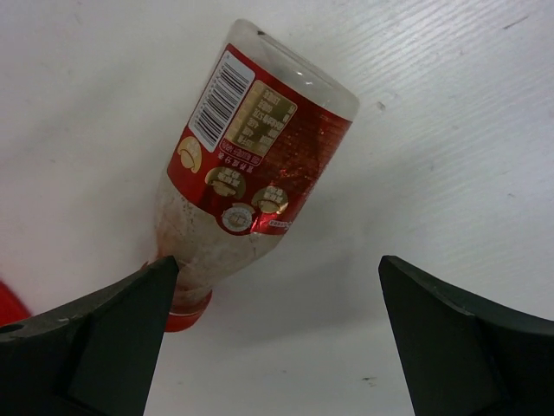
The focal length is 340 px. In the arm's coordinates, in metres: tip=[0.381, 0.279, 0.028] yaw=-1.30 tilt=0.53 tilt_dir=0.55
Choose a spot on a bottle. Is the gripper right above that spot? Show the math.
Bottle: pixel (268, 125)
Where the gripper would land: (288, 230)
Gap right in the image ≈ 0.000 m
Gap up in the image ≈ 0.060 m
Image right, in the arm's axes = (cos(yaw), sin(yaw)) = (cos(-1.30), sin(-1.30)) = (0.267, -0.964)
Image up, in the arm's axes = (-sin(yaw), cos(yaw)) = (0.964, 0.267)
Move = gap right × image right + gap up × image up = 0.000 × (0.267, -0.964) + 0.060 × (0.964, 0.267) = (0.058, 0.016) m
Target = tip + move = (0.381, 0.279) + (0.058, 0.016) = (0.439, 0.295) m
Length of the move = √(0.058² + 0.016²) = 0.060 m
Lined up (within 0.02 m)? 0.060 ≥ 0.02, so no
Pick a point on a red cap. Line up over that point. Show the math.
Red cap: pixel (14, 311)
Where the gripper would land: (288, 230)
Gap right in the image ≈ -0.181 m
Gap up in the image ≈ -0.063 m
Image right, in the arm's axes = (cos(yaw), sin(yaw)) = (cos(-1.30), sin(-1.30)) = (0.267, -0.964)
Image up, in the arm's axes = (-sin(yaw), cos(yaw)) = (0.964, 0.267)
Move = gap right × image right + gap up × image up = -0.181 × (0.267, -0.964) + (-0.063) × (0.964, 0.267) = (-0.109, 0.158) m
Target = tip + move = (0.381, 0.279) + (-0.109, 0.158) = (0.272, 0.437) m
Length of the move = √((-0.109)² + 0.158²) = 0.192 m
Lined up before moving (within 0.02 m)? 0.192 ≥ 0.02, so no
